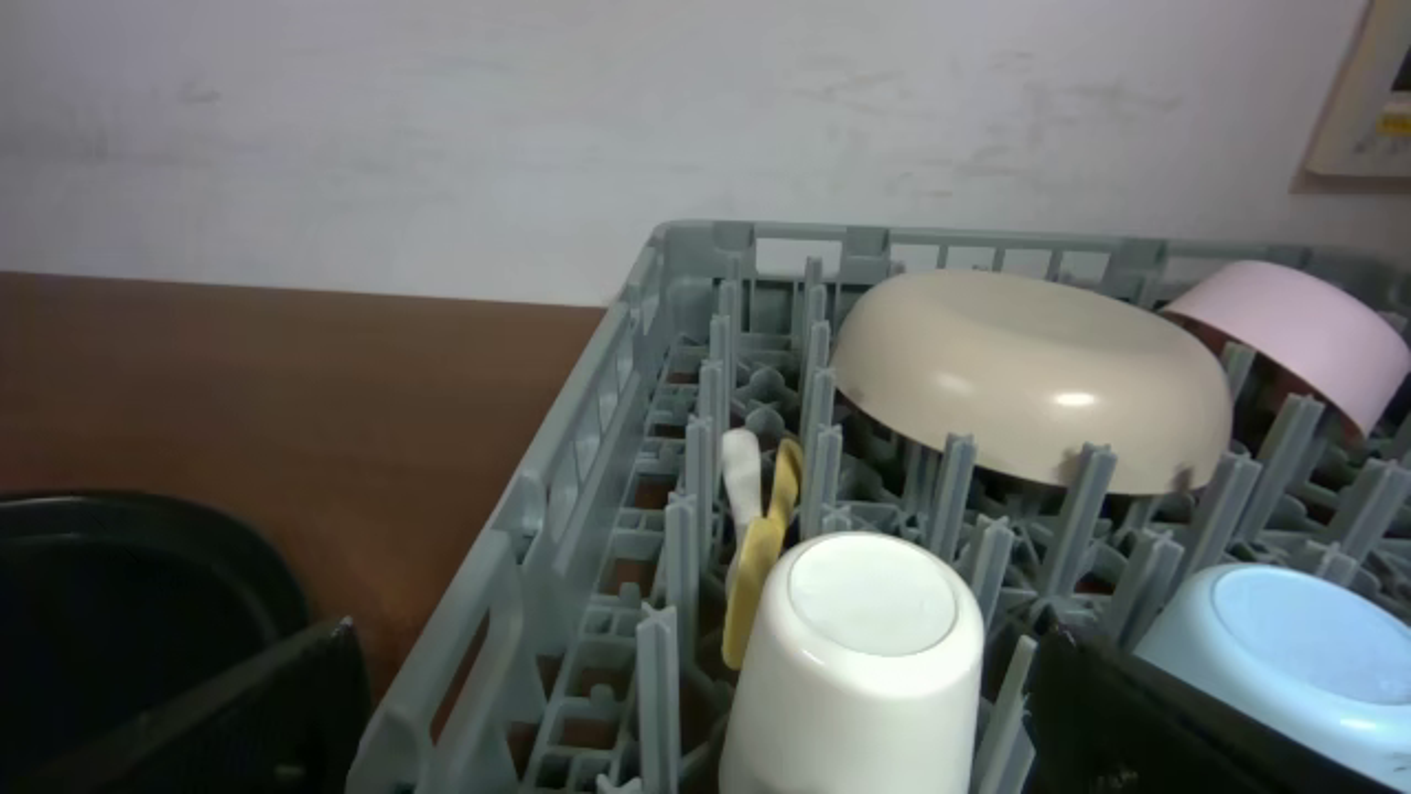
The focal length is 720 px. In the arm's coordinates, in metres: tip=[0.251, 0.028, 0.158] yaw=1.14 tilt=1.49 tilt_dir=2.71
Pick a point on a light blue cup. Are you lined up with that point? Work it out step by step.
Light blue cup: pixel (1271, 638)
Where the gripper would land if lowered straight down: below the picture
Error right in the picture ≈ 0.143 m
Error up in the picture ≈ 0.062 m
Picture right, in the arm's axes = (cos(yaw), sin(yaw)) = (cos(1.14), sin(1.14)) = (0.418, 0.909)
Picture up, in the arm's axes = (-sin(yaw), cos(yaw)) = (-0.909, 0.418)
Move = error right × picture right + error up × picture up = 0.143 × (0.418, 0.909) + 0.062 × (-0.909, 0.418) = (0.003, 0.156) m
Target = tip + move = (0.251, 0.028) + (0.003, 0.156) = (0.254, 0.184) m
Length of the move = √(0.003² + 0.156²) = 0.156 m
Lined up (within 0.02 m)? 0.156 ≥ 0.02, so no
